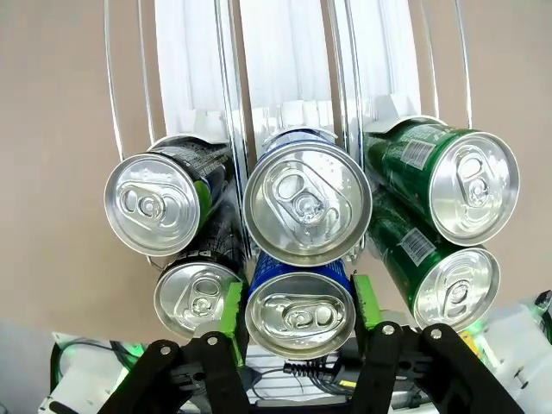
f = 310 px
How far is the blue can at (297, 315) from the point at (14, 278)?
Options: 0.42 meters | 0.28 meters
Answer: 0.42 meters
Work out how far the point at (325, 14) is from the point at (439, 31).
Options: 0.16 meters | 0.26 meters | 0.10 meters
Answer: 0.10 meters
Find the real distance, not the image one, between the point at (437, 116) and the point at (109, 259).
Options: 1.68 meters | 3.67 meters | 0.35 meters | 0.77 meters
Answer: 0.35 meters
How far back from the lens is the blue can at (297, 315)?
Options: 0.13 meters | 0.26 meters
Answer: 0.13 meters
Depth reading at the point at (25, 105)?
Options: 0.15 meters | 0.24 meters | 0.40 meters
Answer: 0.24 meters
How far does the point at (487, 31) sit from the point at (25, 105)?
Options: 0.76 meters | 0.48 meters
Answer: 0.48 meters
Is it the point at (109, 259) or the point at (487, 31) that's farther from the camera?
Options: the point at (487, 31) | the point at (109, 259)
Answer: the point at (109, 259)
